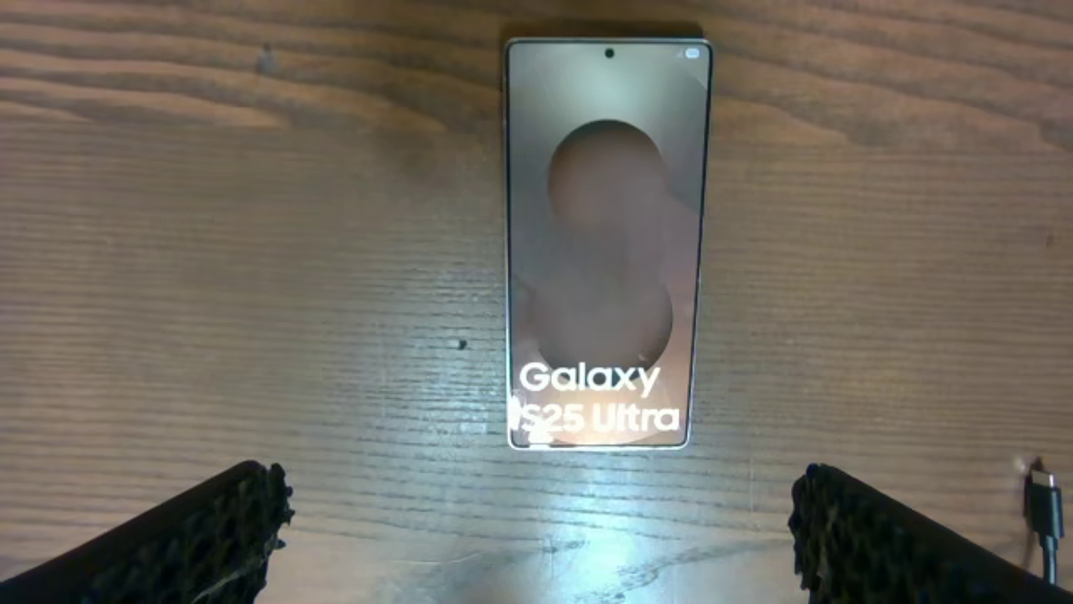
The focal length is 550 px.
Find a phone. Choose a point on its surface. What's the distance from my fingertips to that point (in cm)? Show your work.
Where the fingertips would meet: at (535, 495), depth ≈ 9.5 cm
Phone: at (609, 94), depth ≈ 20.0 cm
Forward = object depth - fingertip depth = 20.0 - 9.5 = 10.5 cm
Right of the fingertips ≈ 2.6 cm
Down from the fingertips ≈ -11.0 cm
Total distance = √(forward² + right² + down²) = √(10.5² + 2.6² + (-11.0)²) = 15.4 cm
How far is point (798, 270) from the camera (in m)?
0.23
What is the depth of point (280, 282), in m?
0.22
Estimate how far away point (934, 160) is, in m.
0.22
